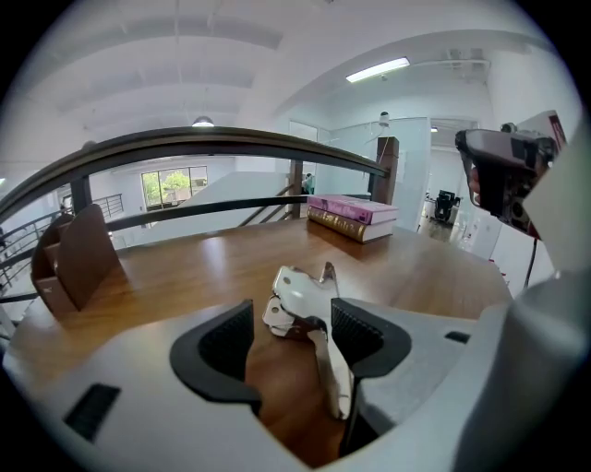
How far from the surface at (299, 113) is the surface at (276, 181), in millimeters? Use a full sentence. The estimated distance from the surface at (299, 113) to the surface at (276, 181) is 2279 millimeters.
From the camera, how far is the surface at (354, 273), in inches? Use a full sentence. Measured from the camera, the surface at (354, 273) is 7.9 inches away.
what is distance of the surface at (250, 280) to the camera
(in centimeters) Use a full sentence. The range from the camera to the surface at (250, 280) is 18.5 centimeters.
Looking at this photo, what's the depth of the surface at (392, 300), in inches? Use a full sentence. Seen from the camera, the surface at (392, 300) lies at a depth of 5.6 inches.
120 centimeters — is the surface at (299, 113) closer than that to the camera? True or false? false
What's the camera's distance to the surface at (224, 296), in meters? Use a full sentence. Measured from the camera, the surface at (224, 296) is 0.154 meters away.
